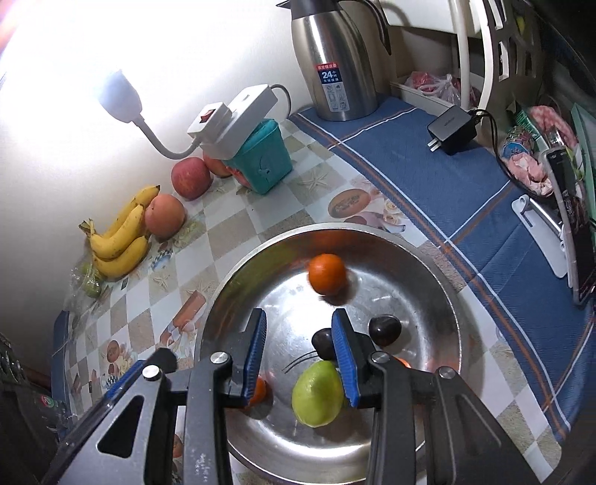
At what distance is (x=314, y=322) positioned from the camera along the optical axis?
8.12 inches

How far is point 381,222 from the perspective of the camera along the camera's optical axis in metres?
0.231

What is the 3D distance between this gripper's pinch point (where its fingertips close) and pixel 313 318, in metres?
0.083

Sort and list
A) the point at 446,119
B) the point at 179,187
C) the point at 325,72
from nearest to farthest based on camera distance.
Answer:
the point at 446,119 → the point at 325,72 → the point at 179,187

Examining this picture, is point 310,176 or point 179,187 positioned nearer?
point 310,176

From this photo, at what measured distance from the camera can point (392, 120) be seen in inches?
12.52

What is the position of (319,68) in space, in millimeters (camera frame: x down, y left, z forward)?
(-307, -37, 279)

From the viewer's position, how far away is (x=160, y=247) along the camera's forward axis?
348mm

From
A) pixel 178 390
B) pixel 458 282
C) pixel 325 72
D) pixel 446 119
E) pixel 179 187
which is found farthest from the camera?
pixel 179 187

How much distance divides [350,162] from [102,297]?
1.807 feet

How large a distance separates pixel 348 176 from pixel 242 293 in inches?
7.67

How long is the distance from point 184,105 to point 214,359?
0.448 meters

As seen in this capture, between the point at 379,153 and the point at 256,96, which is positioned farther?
the point at 379,153

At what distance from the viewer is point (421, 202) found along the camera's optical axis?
0.226 m

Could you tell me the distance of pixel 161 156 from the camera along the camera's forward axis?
1.205ft

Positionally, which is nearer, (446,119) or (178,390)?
(178,390)

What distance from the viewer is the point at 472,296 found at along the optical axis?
162 mm

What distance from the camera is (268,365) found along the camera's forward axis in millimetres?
199

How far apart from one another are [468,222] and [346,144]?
0.214m

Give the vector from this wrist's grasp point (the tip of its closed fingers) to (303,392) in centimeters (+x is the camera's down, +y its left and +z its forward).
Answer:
(6.2, -0.4, 1.6)

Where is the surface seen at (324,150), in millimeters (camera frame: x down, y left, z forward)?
(-164, -43, 324)

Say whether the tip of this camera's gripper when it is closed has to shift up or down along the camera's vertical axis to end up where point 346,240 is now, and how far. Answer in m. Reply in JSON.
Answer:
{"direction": "up", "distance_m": 0.052}

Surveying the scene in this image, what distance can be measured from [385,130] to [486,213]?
20.9cm

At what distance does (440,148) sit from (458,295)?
220 millimetres

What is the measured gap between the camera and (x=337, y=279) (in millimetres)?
193

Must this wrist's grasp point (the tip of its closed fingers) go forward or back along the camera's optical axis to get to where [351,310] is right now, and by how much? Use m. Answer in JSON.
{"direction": "forward", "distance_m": 0.070}

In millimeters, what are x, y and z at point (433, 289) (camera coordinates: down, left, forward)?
(26, -109, 157)
